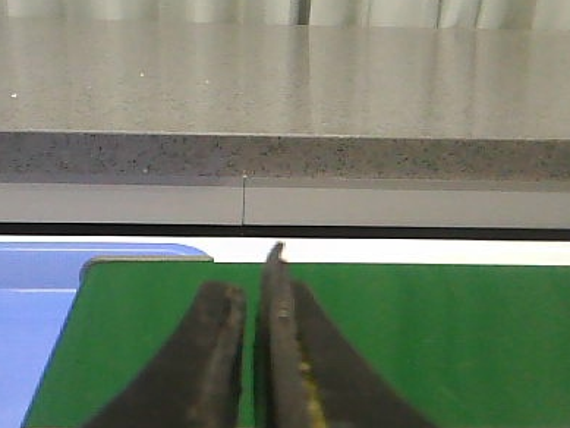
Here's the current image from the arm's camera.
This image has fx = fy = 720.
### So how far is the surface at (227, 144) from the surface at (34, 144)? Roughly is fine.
160 millimeters

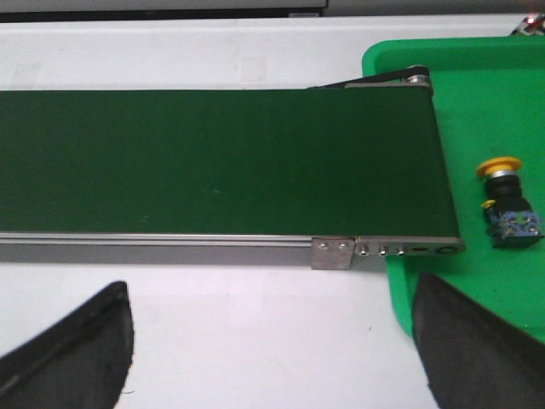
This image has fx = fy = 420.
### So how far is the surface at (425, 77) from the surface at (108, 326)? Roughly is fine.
366 millimeters

